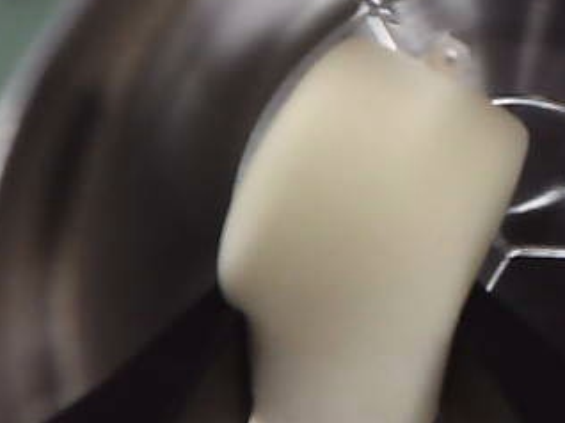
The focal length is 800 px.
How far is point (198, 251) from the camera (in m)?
0.168
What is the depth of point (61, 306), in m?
0.143
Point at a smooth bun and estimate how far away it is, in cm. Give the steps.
Location: (366, 262)
Edge pixels: (225, 218), (462, 302)
Size in pixels = √((462 - 225)² + (302 - 218)²) = 251 px
Actual size ≈ 3.0 cm
Depth = focal length · actual size / size in pixels = 800 · 3.0 / 251 = 9.6 cm
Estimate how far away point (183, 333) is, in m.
0.097
